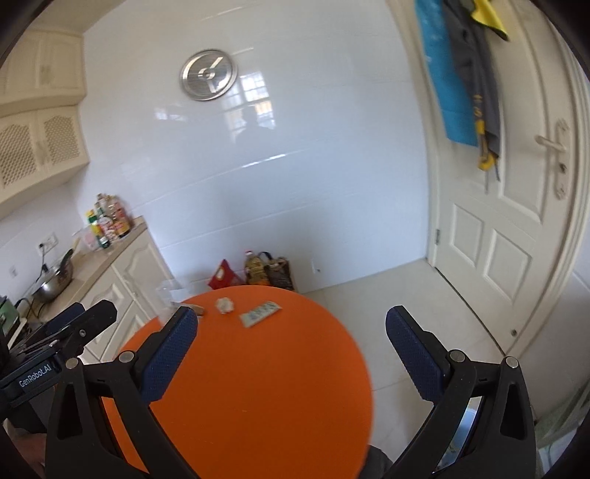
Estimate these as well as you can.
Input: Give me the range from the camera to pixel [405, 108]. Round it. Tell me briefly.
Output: Pixel [405, 108] appears at a camera distance of 39 inches.
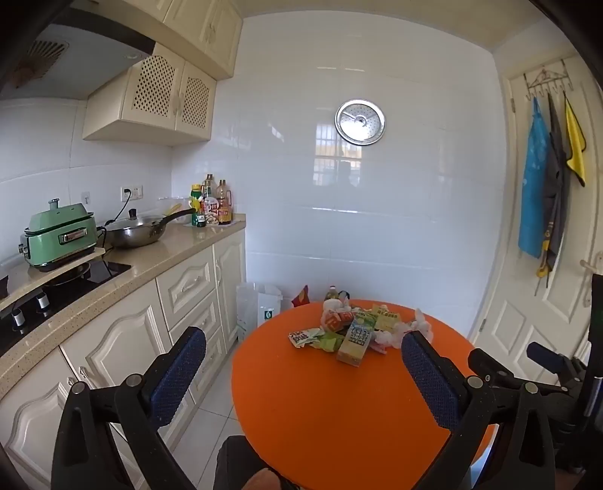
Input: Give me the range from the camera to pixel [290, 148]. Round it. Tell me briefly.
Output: Pixel [290, 148] appears at a camera distance of 54 inches.
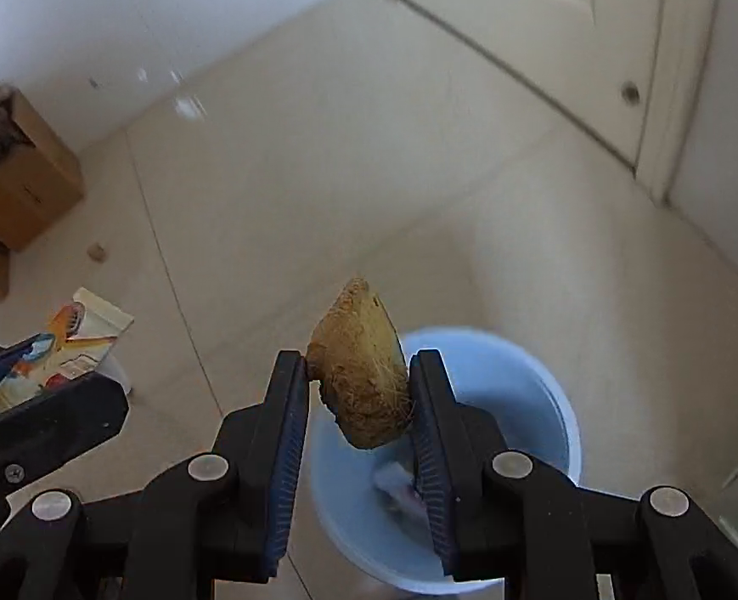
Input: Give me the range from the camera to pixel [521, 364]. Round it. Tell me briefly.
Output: Pixel [521, 364] appears at a camera distance of 18 inches.
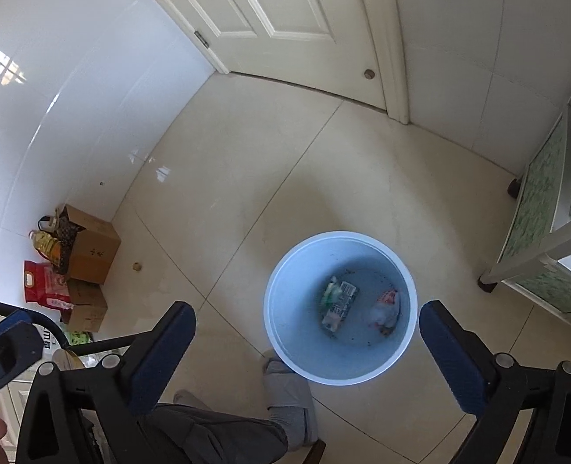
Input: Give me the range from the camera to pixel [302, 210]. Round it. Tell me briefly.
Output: Pixel [302, 210] appears at a camera distance of 31 inches.
